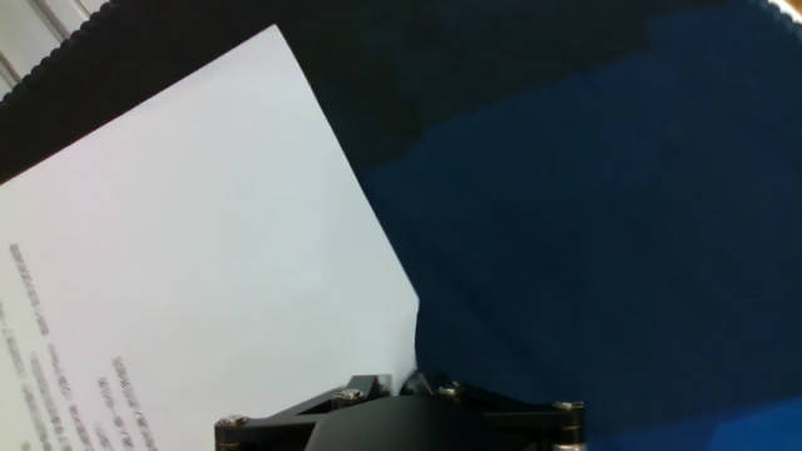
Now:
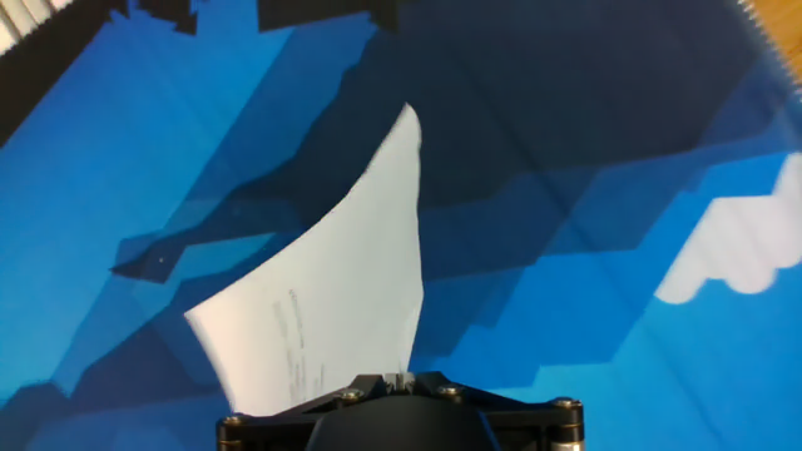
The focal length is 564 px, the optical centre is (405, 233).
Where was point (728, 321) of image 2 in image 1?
out of view
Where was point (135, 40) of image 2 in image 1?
out of view
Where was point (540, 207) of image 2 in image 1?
out of view
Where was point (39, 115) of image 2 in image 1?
out of view
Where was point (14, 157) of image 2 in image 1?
out of view
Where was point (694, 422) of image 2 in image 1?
out of view
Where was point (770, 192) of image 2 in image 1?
out of view
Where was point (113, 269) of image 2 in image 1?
out of view
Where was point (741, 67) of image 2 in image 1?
out of view
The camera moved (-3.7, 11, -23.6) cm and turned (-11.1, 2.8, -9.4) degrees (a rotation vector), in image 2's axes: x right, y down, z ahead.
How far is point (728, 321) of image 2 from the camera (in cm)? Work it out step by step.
Same point in image 1: out of view, so can't triangulate
Depth ≈ 52.1 cm
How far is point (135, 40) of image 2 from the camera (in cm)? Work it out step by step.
Same point in image 1: out of view, so can't triangulate
Depth ≈ 54.3 cm
